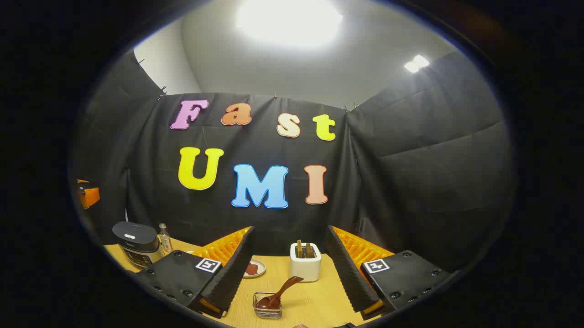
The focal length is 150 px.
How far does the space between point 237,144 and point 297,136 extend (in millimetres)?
476

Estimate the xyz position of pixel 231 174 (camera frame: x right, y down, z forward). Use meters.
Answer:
(-0.411, 0.058, 0.914)

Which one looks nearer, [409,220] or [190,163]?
[409,220]

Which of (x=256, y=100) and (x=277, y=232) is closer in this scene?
(x=277, y=232)

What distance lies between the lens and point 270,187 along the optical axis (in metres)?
0.95

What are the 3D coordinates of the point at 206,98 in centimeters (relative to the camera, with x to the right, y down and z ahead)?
(-85.2, -76.1, 110.0)

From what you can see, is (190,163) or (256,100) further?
(256,100)

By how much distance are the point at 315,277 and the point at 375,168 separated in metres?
0.91

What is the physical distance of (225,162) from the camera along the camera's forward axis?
3.048 feet

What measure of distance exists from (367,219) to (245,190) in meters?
0.91

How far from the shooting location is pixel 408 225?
60.4 centimetres

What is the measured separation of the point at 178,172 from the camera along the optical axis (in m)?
0.80

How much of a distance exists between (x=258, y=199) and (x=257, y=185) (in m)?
0.10

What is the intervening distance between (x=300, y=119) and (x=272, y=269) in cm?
126.9

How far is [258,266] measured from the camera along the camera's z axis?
55.9 centimetres

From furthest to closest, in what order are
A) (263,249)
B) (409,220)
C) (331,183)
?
(331,183)
(263,249)
(409,220)

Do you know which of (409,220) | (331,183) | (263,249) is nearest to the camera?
(409,220)

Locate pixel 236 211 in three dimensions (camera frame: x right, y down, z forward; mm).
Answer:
(-363, 323, 848)

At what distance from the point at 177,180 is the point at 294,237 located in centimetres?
92.9

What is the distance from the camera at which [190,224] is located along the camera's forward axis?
728 millimetres

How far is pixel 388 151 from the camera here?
88.1 cm

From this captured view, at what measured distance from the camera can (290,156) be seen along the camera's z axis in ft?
3.54

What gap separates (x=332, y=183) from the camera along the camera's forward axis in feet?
3.63
